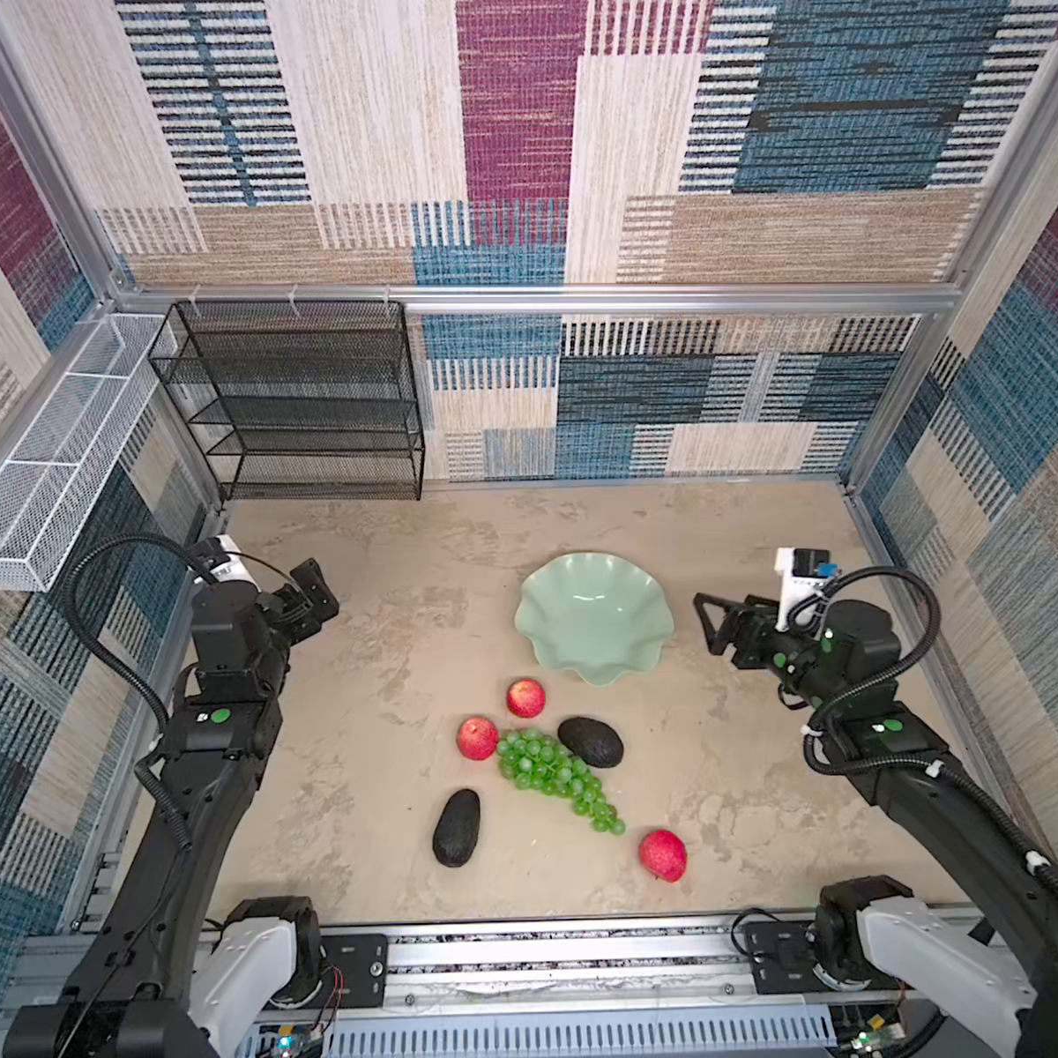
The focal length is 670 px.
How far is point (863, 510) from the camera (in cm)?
125.0
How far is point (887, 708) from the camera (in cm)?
64.0
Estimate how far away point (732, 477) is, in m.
1.279
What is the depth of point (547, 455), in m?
1.226
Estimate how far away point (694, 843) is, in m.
0.838
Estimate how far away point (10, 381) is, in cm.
77.3
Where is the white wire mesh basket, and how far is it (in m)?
(16, 537), 0.714 m
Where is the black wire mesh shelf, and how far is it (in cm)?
(273, 398), 112.5 cm
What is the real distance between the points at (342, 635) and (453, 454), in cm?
39.1
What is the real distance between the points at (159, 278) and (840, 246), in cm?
96.0
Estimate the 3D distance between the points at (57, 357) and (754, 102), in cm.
90.5
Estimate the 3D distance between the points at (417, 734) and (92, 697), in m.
0.441
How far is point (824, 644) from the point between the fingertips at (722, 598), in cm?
18.9
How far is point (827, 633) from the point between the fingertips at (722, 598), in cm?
19.3
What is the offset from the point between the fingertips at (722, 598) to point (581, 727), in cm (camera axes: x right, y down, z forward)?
-16.6, 17.8, 6.9
